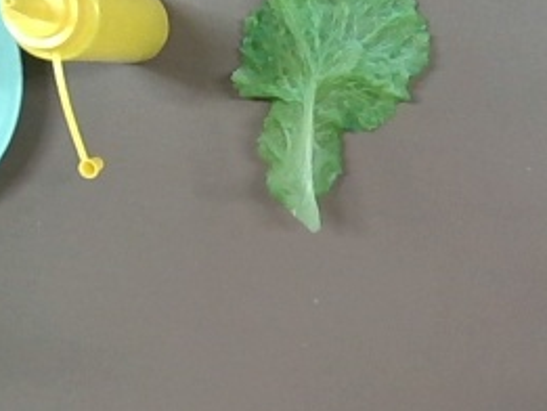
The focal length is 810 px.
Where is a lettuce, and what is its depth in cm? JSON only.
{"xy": [325, 63], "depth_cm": 50.7}
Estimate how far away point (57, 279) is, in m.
0.578
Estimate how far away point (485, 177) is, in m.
0.547
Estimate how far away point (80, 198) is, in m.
0.560
